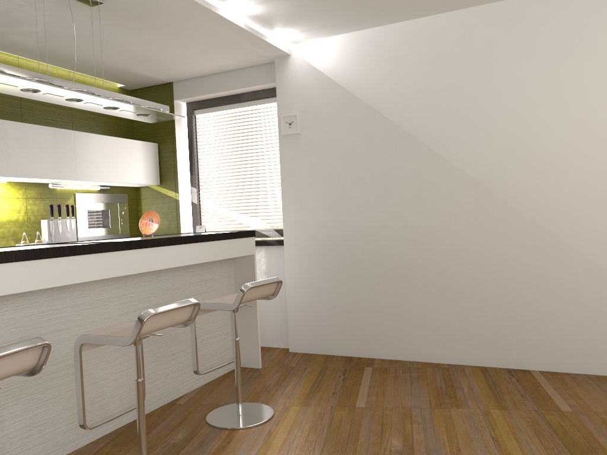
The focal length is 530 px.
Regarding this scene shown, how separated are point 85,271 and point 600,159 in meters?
3.41

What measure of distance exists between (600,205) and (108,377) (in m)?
3.44

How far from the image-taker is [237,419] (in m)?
3.19

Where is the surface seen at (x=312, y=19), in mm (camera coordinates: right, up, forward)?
(72, 1618, 4093)

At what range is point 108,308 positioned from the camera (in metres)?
3.15

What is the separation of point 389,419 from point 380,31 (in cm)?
299

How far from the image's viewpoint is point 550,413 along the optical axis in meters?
3.08

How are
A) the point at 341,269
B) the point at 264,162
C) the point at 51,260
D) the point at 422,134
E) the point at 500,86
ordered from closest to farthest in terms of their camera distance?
1. the point at 51,260
2. the point at 500,86
3. the point at 422,134
4. the point at 341,269
5. the point at 264,162

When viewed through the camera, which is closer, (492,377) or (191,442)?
(191,442)

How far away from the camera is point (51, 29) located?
380 centimetres

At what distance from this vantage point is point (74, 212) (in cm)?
491

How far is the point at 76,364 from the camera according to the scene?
2.40m

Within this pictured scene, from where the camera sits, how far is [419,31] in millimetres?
4170

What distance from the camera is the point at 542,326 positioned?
3867 mm

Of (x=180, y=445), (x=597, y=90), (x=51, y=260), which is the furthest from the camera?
(x=597, y=90)

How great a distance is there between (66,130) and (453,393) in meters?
3.70

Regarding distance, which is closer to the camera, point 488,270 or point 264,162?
point 488,270

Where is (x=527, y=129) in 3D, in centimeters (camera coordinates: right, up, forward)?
(165, 72, 386)

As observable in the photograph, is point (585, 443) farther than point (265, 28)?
No

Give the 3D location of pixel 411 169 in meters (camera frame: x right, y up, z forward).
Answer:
(0.87, 0.47, 4.24)

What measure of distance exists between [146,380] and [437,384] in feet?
6.51

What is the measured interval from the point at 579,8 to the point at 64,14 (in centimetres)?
355

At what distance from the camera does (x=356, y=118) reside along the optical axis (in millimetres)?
4427
